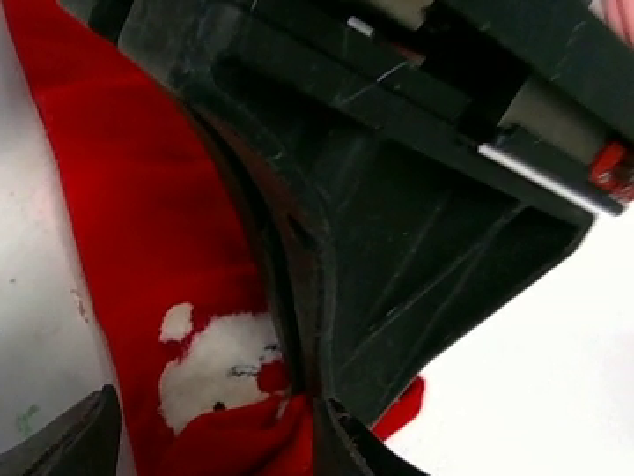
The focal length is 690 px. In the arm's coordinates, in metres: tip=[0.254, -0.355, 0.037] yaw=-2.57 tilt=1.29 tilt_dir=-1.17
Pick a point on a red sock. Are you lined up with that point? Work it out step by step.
Red sock: pixel (221, 438)
Where the gripper would land if lowered vertically: (179, 425)
Offset right in the image ≈ 0.009 m
Offset up in the image ≈ -0.003 m
Image right, in the arm's axes = (cos(yaw), sin(yaw)) = (cos(-2.57), sin(-2.57)) = (-0.841, -0.541)
Image up, in the arm's axes = (-sin(yaw), cos(yaw)) = (0.541, -0.841)
Move = offset right · image right + offset up · image up = 0.009 · (-0.841, -0.541) + (-0.003) · (0.541, -0.841) = (-0.009, -0.002) m
Target = tip + move = (0.254, -0.355) + (-0.009, -0.002) = (0.245, -0.357) m
Length of the move = √((-0.009)² + (-0.002)²) = 0.009 m
Lined up (within 0.02 m)? 0.009 < 0.02, so yes
